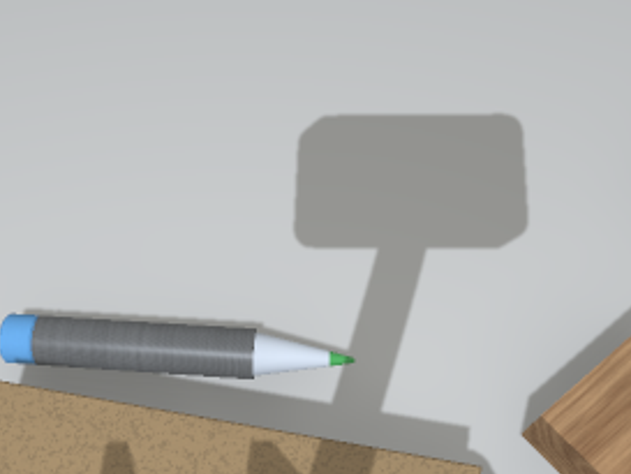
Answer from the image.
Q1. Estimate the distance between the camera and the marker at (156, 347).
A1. 0.254 m.

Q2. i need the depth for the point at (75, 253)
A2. 0.289 m.

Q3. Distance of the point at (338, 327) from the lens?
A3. 0.278 m.

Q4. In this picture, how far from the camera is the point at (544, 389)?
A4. 0.269 m.

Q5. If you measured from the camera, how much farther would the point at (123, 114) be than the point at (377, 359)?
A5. 0.049 m.

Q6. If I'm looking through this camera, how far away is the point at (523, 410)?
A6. 0.265 m.

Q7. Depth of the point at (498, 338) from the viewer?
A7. 0.277 m.

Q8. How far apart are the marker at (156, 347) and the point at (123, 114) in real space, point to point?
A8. 0.113 m.

